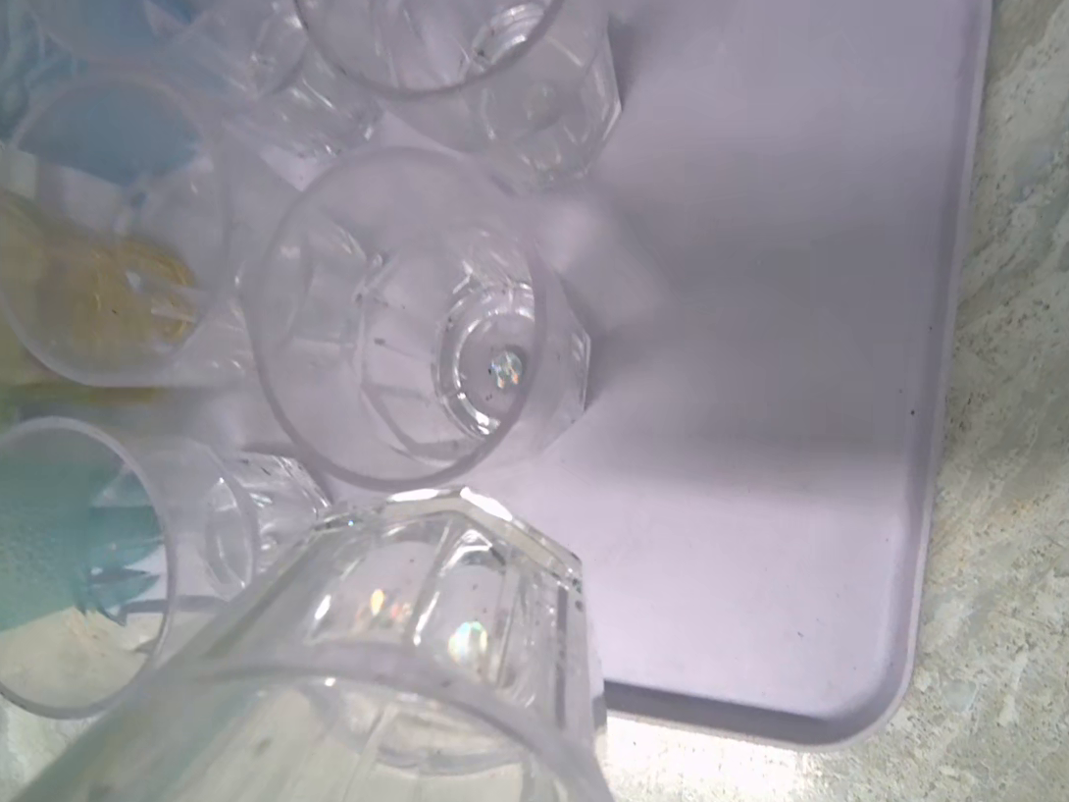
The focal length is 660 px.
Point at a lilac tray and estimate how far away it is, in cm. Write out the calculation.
Location: (757, 240)
Opposite edges: (573, 291), (951, 338)
Size in pixels = √((951 - 573)² + (338 - 291)²) = 381 px
Actual size ≈ 13.4 cm
Depth = focal length · actual size / size in pixels = 660 · 13.4 / 381 = 23.2 cm
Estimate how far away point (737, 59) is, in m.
0.240
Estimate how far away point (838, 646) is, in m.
0.238
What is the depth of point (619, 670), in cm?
25.4
